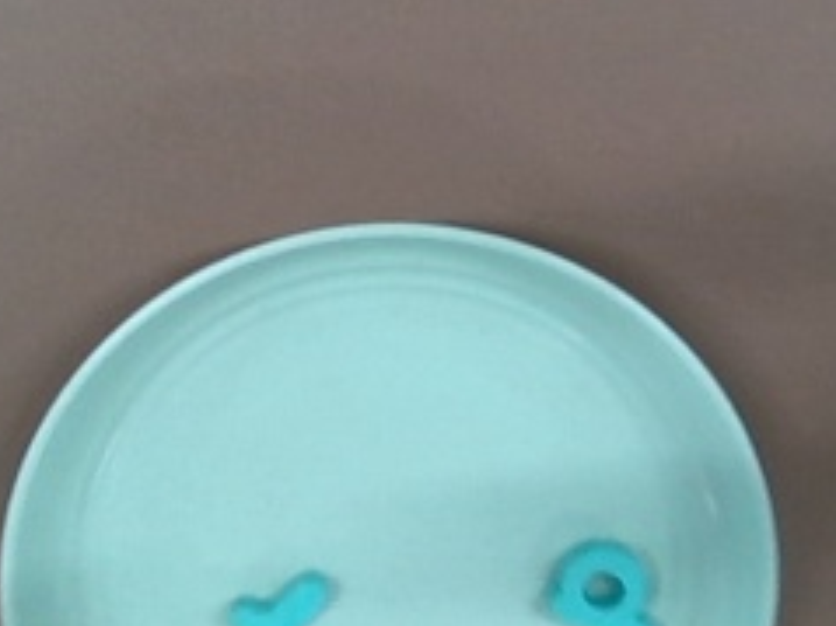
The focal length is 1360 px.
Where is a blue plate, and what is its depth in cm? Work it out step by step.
Location: (386, 487)
Edge pixels: (1, 582), (774, 582)
Size in the image = 774 - 1 = 773 px
Actual size ~ 19.7 cm
Distance from the camera = focal length * actual size / size in the image = 1360 * 19.7 / 773 = 34.7 cm
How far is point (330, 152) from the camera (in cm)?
34.2
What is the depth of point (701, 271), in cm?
35.4
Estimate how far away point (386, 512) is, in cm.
36.2
